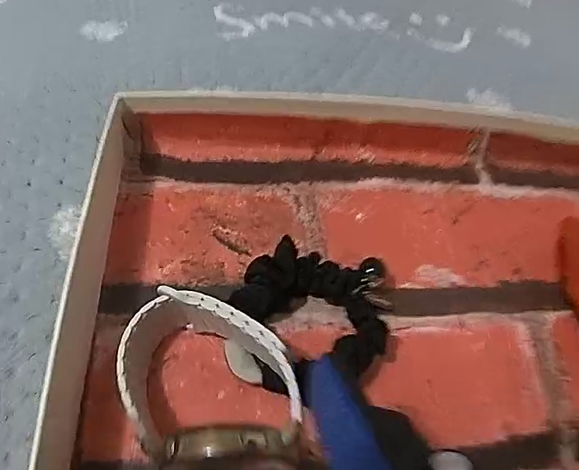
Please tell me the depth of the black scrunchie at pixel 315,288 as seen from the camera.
213 millimeters

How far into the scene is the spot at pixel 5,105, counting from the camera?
292 millimeters

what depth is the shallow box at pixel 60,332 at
158 millimeters

